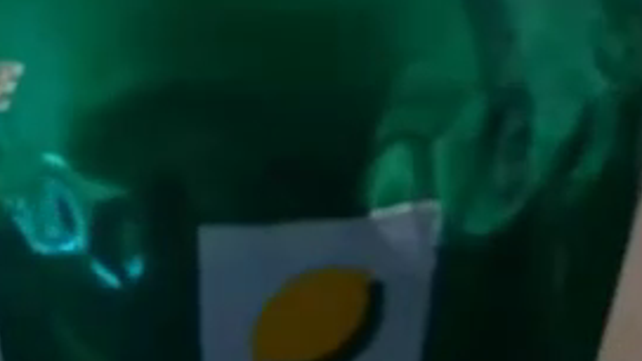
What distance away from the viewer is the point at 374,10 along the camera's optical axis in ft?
0.168

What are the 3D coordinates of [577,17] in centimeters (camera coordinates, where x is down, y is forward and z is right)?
(-1.1, 5.8, 1.7)

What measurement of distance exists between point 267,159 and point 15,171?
1.7cm

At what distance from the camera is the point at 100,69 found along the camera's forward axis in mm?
47

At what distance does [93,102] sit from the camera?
0.047 metres

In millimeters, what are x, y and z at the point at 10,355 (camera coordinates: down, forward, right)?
(13, 51, -22)

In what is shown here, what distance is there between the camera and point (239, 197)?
49 mm

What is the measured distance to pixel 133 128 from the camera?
0.047 m

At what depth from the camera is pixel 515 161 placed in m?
0.055

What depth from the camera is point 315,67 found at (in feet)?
0.164

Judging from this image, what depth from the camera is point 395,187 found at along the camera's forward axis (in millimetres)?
52

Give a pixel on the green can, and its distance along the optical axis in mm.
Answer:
[218,208], 48 mm

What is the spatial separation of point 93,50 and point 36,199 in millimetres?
10
